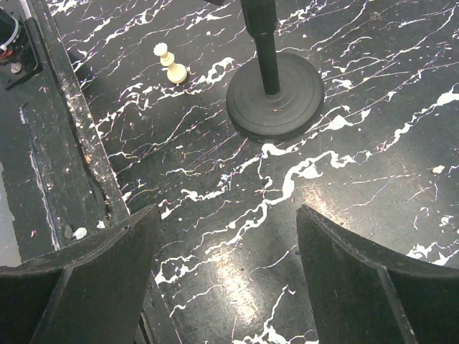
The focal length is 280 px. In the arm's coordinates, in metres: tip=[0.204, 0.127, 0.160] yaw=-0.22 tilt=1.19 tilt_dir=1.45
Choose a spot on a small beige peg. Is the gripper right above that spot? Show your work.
Small beige peg: pixel (177, 73)
Spot straight below the gripper: (261, 238)
Gap right in the picture ~ -0.098 m
Gap up in the picture ~ 0.205 m
Picture right, in the arm's axes = (cos(yaw), sin(yaw)) = (cos(-0.22), sin(-0.22)) = (0.976, -0.218)
Picture up, in the arm's axes = (-sin(yaw), cos(yaw)) = (0.218, 0.976)
Move = gap right * picture right + gap up * picture up = -0.098 * (0.976, -0.218) + 0.205 * (0.218, 0.976) = (-0.051, 0.221) m
Goal = tip + move = (0.204, 0.127) + (-0.051, 0.221) = (0.153, 0.348) m
Length of the move = sqrt((-0.051)**2 + 0.221**2) = 0.227 m
Lined up (within 0.02 m)? 0.227 >= 0.02, so no
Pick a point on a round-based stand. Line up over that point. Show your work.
Round-based stand: pixel (276, 118)
Spot straight below the gripper: (261, 238)
Gap right in the picture ~ 0.022 m
Gap up in the picture ~ 0.125 m
Picture right, in the arm's axes = (cos(yaw), sin(yaw)) = (cos(-0.22), sin(-0.22)) = (0.976, -0.218)
Picture up, in the arm's axes = (-sin(yaw), cos(yaw)) = (0.218, 0.976)
Move = gap right * picture right + gap up * picture up = 0.022 * (0.976, -0.218) + 0.125 * (0.218, 0.976) = (0.049, 0.117) m
Goal = tip + move = (0.204, 0.127) + (0.049, 0.117) = (0.253, 0.244) m
Length of the move = sqrt(0.049**2 + 0.117**2) = 0.127 m
Lined up to begin with (within 0.02 m)? 0.127 >= 0.02, so no
